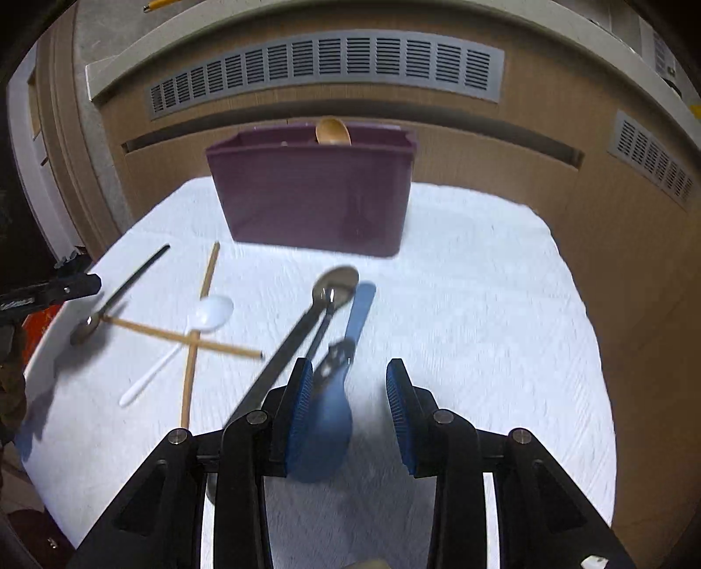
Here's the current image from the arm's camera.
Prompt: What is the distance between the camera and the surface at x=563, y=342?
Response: 17.5 cm

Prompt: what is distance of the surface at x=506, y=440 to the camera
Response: 6.6 cm

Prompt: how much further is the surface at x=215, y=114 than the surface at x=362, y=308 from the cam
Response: 12.8 cm

